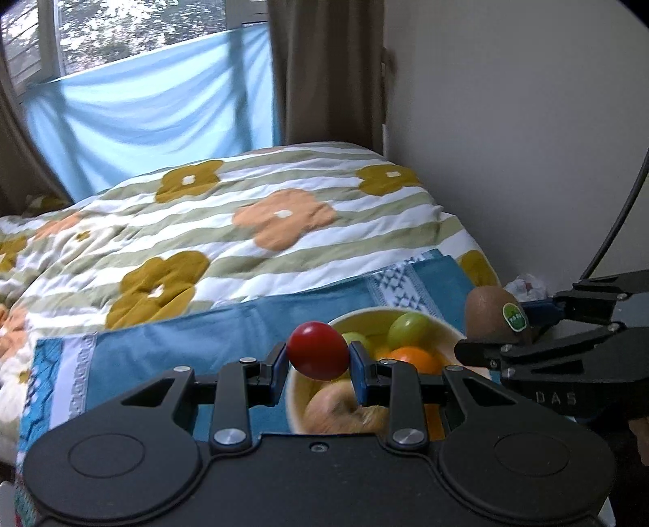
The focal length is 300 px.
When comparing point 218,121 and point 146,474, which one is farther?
point 218,121

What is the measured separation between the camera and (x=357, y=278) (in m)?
0.407

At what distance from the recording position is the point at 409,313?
11.69 inches

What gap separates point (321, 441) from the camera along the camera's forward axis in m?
0.063

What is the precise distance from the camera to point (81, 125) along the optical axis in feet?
3.252

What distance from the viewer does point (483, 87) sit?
695 millimetres

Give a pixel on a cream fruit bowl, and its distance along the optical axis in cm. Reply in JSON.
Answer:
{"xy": [357, 316], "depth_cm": 32.1}

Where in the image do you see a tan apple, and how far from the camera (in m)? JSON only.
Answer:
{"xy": [345, 412], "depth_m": 0.213}

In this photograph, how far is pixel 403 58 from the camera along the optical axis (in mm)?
979

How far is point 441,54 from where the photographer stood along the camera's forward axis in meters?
0.784

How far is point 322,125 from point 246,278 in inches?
38.66

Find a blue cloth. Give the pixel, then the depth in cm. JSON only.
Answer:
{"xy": [203, 337], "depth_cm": 34.1}

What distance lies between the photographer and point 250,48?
1.086 metres

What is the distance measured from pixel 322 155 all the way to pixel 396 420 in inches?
46.28

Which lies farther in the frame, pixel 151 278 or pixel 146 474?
pixel 151 278

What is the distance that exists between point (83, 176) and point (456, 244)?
5.627 ft

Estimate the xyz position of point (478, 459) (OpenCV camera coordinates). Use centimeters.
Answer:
(3.3, 3.7, 4.9)

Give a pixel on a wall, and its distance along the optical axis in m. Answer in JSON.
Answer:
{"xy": [507, 142], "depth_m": 0.699}

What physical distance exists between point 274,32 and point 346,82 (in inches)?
16.17

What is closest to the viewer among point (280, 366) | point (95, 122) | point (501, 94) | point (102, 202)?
point (280, 366)

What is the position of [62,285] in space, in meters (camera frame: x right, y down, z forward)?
(-0.786, 0.015, 0.675)

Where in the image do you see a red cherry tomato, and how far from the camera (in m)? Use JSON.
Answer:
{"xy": [317, 356], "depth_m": 0.133}
